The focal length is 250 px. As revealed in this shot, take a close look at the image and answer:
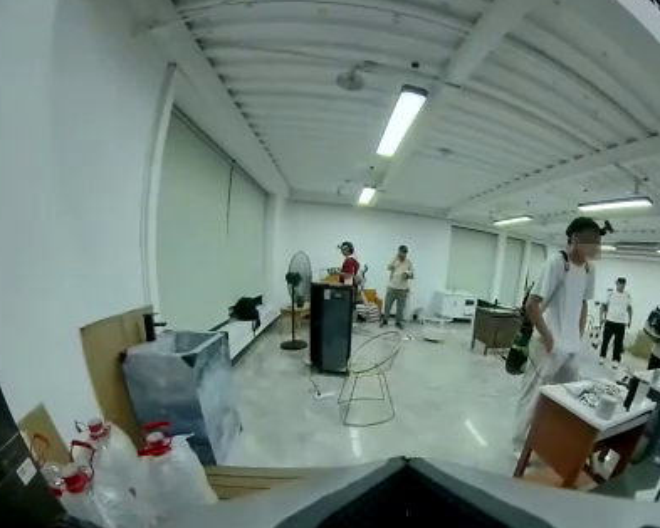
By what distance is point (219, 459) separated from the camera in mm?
1345

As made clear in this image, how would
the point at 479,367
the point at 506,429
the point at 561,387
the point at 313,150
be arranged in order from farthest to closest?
the point at 313,150, the point at 479,367, the point at 506,429, the point at 561,387

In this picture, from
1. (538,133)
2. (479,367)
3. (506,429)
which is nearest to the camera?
(506,429)

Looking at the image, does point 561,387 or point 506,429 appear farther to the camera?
point 506,429

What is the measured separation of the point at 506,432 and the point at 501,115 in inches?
121.53

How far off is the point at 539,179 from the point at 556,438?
355.9 cm

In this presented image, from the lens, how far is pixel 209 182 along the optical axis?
3054mm

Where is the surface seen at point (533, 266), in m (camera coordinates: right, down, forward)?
(4.417, -0.184, 4.576)

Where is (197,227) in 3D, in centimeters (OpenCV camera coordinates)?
(-143.9, -42.9, 284.4)

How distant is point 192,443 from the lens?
1304 mm

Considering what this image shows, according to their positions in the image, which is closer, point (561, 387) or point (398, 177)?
point (561, 387)

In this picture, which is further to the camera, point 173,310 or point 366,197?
point 366,197

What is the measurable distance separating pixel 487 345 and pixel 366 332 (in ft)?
7.741

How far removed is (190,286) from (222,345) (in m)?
1.231

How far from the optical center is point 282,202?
609.9 cm

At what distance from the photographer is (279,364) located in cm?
330.5

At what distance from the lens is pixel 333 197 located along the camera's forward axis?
6.221 meters

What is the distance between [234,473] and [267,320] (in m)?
3.807

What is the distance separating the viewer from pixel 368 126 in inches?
120.55

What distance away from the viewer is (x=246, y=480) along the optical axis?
44.97 inches

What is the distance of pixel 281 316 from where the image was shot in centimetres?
581.9

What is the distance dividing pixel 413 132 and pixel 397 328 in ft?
12.758

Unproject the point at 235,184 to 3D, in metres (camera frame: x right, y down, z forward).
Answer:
(-1.383, -1.184, 3.895)
